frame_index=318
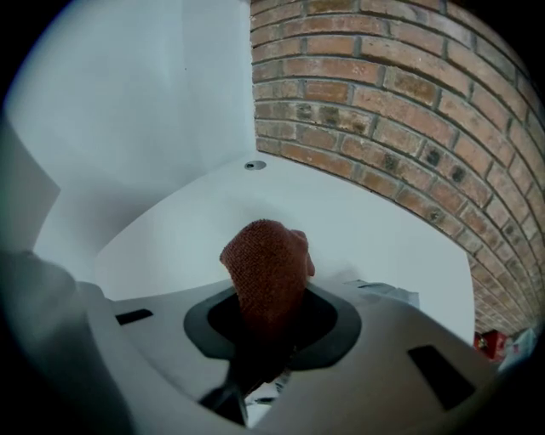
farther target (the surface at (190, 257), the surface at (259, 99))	surface at (259, 99)
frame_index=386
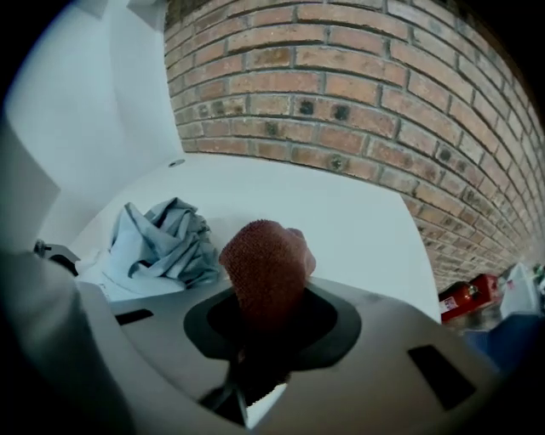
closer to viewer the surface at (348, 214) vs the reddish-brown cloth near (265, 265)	reddish-brown cloth near (265, 265)
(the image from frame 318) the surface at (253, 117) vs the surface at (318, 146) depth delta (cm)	6.1
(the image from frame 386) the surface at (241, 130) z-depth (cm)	34.0
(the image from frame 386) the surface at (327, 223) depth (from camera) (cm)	20.3
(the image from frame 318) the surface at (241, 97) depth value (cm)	32.5
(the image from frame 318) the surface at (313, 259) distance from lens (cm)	18.9
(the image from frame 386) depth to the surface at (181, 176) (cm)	32.6
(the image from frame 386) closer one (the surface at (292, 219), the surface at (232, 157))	surface at (292, 219)
